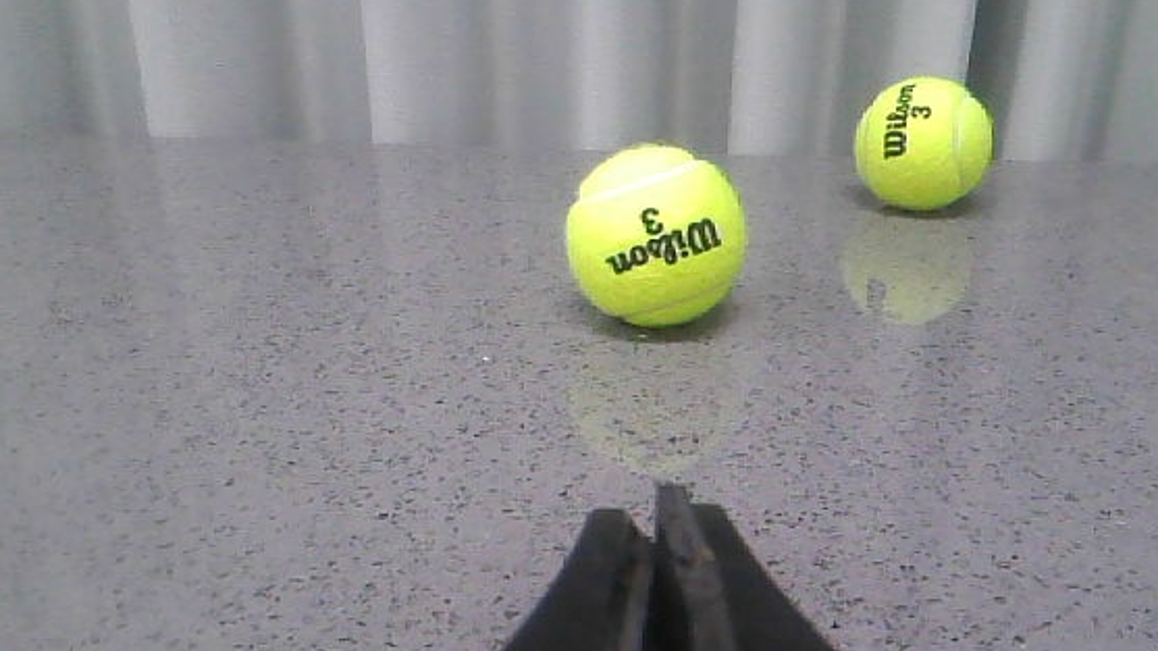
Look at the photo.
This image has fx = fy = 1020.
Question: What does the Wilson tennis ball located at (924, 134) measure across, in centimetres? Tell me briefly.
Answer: The Wilson tennis ball located at (924, 134): about 6.7cm.

